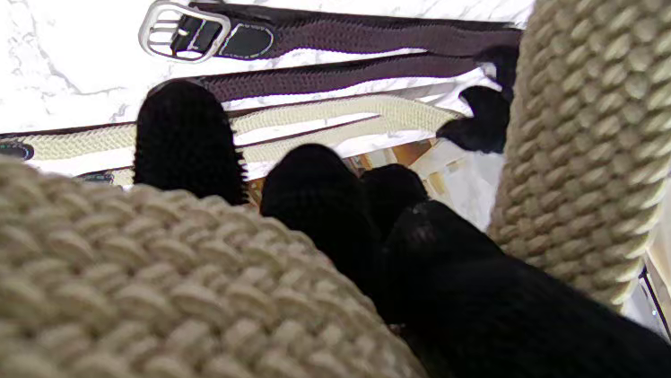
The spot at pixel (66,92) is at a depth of 11.3 inches.
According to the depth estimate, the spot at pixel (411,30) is 15.1 inches from the camera.
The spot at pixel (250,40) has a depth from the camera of 11.7 inches.
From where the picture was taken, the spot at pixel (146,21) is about 10.1 inches away.
